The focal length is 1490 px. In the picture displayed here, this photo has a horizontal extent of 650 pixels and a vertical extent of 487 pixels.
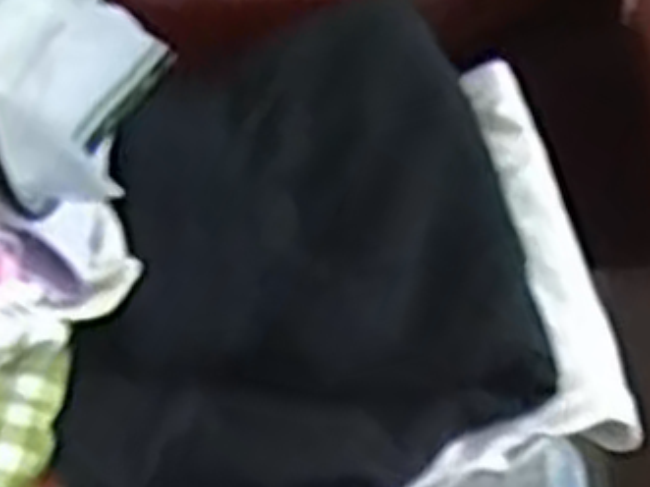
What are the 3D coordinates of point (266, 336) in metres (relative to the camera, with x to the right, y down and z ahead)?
(-0.021, 0.033, 0.527)

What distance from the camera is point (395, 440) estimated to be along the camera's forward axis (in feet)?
1.643

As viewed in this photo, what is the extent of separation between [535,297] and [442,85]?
102mm

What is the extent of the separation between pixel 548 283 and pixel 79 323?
17.2 cm

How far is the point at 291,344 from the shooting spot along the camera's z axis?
0.524m

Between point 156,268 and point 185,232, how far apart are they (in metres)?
0.019

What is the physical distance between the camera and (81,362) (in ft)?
1.732

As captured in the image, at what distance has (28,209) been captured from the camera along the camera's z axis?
0.454 meters

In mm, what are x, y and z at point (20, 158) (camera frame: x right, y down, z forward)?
(-89, -25, 435)

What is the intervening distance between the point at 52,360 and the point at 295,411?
89mm

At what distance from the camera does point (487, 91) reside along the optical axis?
617 millimetres

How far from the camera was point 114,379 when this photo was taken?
52.4 centimetres

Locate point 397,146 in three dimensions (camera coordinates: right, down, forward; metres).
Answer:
(0.028, -0.038, 0.581)

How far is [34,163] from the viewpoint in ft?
1.468

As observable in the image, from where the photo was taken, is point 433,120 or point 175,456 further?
point 433,120

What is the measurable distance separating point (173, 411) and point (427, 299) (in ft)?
0.316

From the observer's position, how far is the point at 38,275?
508mm

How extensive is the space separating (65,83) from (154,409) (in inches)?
4.56

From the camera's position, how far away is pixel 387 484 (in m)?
0.498
